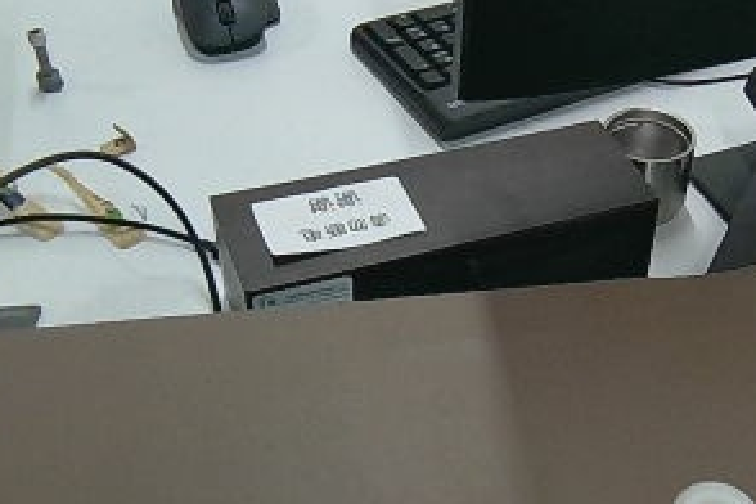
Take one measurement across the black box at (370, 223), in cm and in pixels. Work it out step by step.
Actual span ≈ 23.0 cm
Opposite edges: (217, 239), (652, 195)
Apparent span = √((652 − 217)² + (239 − 195)²) = 437 px
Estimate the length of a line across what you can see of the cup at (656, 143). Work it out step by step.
Actual span ≈ 6.2 cm
Opposite edges: (637, 108), (683, 194)
Apparent span = √((683 − 637)² + (194 − 108)²) = 98 px
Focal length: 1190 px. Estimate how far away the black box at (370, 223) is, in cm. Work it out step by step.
Depth = focal length × actual span ÷ apparent span = 1190 × 23.0 ÷ 437 = 62.6 cm
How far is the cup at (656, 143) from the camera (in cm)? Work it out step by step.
Depth = focal length × actual span ÷ apparent span = 1190 × 6.2 ÷ 98 = 75.3 cm
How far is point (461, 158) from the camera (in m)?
0.662
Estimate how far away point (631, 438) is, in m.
0.475
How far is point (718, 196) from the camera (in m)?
0.746
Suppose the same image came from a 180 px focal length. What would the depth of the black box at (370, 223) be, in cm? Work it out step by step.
Depth = focal length × actual span ÷ apparent span = 180 × 23.0 ÷ 437 = 9.5 cm
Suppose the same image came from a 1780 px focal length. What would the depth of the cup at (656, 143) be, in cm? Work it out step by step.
Depth = focal length × actual span ÷ apparent span = 1780 × 6.2 ÷ 98 = 112.6 cm
